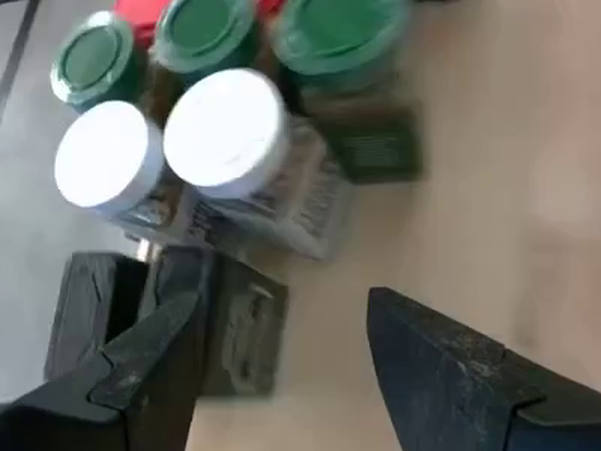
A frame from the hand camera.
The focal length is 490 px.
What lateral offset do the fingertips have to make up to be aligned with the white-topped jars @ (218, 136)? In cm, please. Should be 1.8 centimetres to the left.
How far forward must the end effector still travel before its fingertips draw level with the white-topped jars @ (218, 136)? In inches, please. That'd be 2.4 inches.
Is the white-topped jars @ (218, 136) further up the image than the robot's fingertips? Yes.
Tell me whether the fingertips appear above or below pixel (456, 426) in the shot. The fingertips appear above pixel (456, 426) in the shot.
